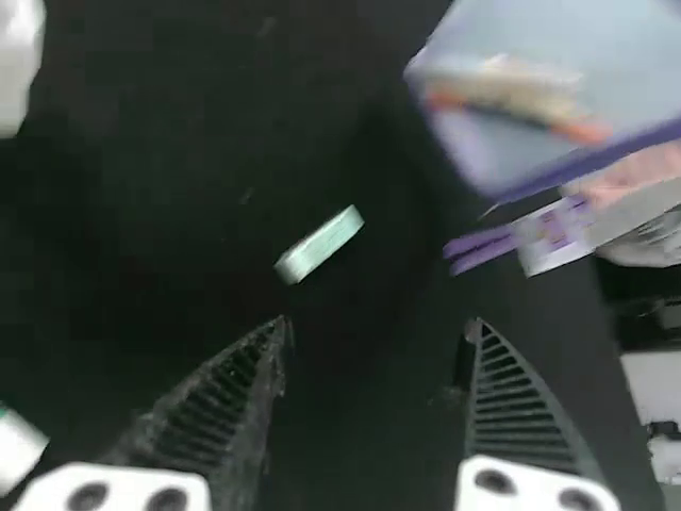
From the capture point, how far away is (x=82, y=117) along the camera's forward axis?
24.4cm

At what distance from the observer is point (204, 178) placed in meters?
0.275

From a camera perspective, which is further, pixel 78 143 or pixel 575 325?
pixel 575 325

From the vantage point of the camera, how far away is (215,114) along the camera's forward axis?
0.935ft

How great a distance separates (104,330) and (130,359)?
18 mm

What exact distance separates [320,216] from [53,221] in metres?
0.149

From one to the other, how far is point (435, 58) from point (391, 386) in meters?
0.205

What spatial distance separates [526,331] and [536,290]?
4.2cm

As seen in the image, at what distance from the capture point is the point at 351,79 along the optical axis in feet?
1.144

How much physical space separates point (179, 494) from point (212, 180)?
22.3 centimetres

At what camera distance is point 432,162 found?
14.82 inches

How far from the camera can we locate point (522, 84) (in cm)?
24.8

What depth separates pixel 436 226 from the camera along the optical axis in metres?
0.364

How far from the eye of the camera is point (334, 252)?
31.0 centimetres

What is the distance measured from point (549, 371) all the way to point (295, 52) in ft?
1.044

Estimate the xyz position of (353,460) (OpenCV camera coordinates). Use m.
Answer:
(0.011, 0.123, 0.284)

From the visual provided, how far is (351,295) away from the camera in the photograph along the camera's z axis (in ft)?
1.023

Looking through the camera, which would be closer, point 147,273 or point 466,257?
point 147,273

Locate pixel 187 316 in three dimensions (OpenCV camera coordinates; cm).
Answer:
(-7.7, 3.4, 25.2)

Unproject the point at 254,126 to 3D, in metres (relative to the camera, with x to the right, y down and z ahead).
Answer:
(-0.049, -0.077, 0.297)
